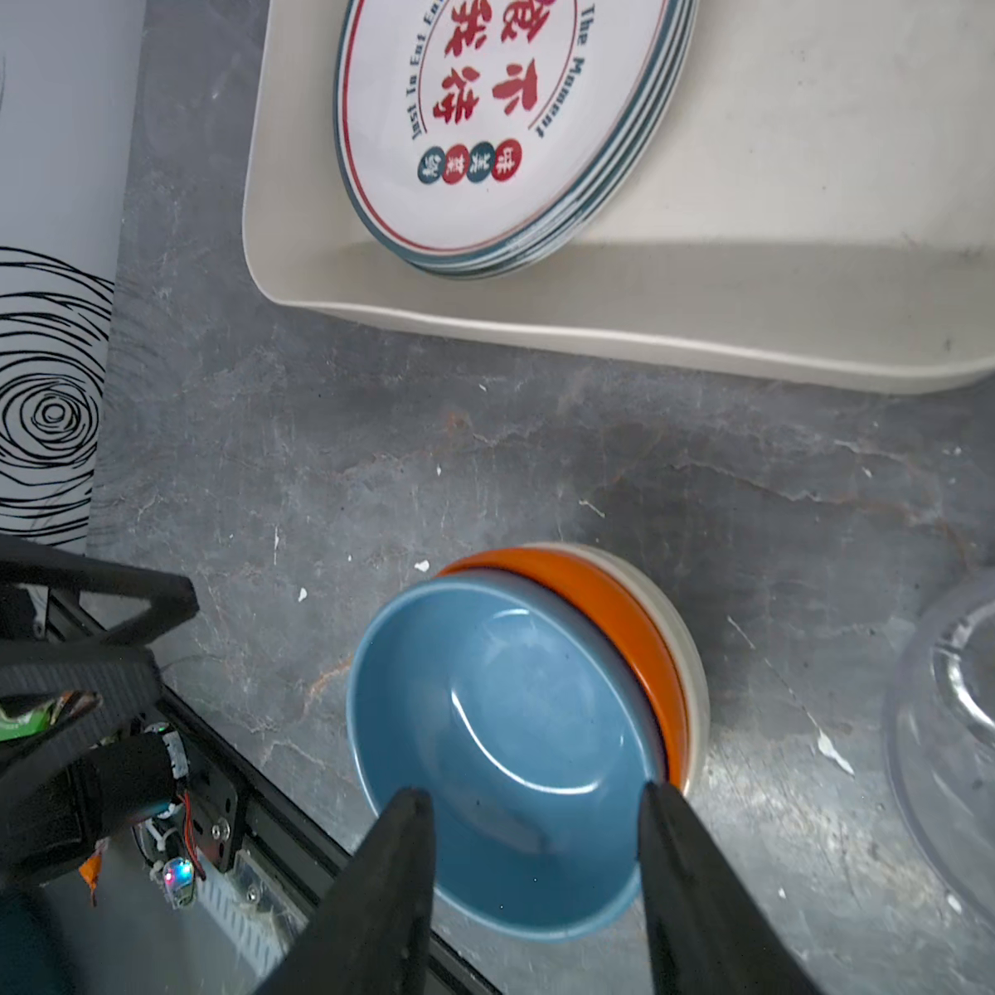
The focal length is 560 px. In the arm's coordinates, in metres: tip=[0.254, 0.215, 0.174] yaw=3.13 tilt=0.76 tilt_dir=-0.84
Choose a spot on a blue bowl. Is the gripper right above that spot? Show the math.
Blue bowl: pixel (510, 731)
Where the gripper would land: (680, 689)
Gap right in the image ≈ -0.073 m
Gap up in the image ≈ -0.028 m
Image right, in the arm's axes = (cos(yaw), sin(yaw)) = (cos(3.13), sin(3.13)) = (-1.000, 0.012)
Image up, in the arm's axes = (-sin(yaw), cos(yaw)) = (-0.012, -1.000)
Move = gap right × image right + gap up × image up = -0.073 × (-1.000, 0.012) + (-0.028) × (-0.012, -1.000) = (0.073, 0.027) m
Target = tip + move = (0.254, 0.215) + (0.073, 0.027) = (0.327, 0.242) m
Distance to move = √(0.073² + 0.027²) = 0.078 m
Lined up (within 0.02 m)? 0.078 ≥ 0.02, so no
